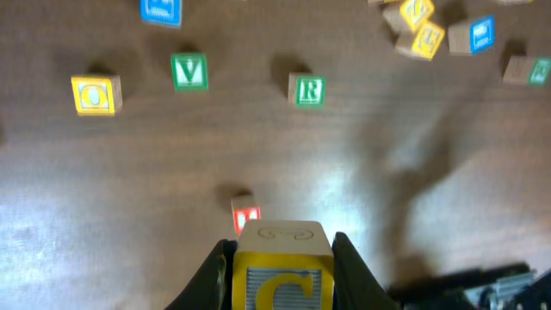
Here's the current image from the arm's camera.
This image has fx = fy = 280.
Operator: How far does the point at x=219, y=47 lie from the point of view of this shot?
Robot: 281 millimetres
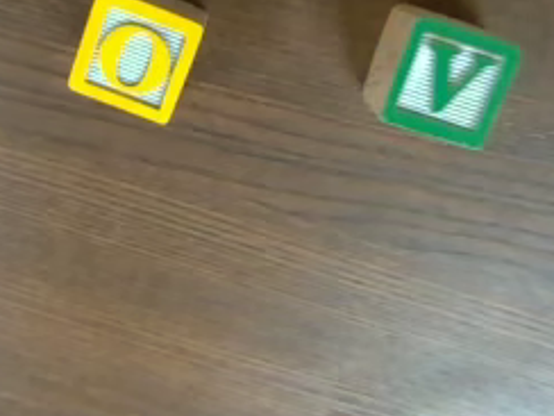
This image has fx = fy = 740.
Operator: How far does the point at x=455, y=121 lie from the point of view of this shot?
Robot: 207 millimetres
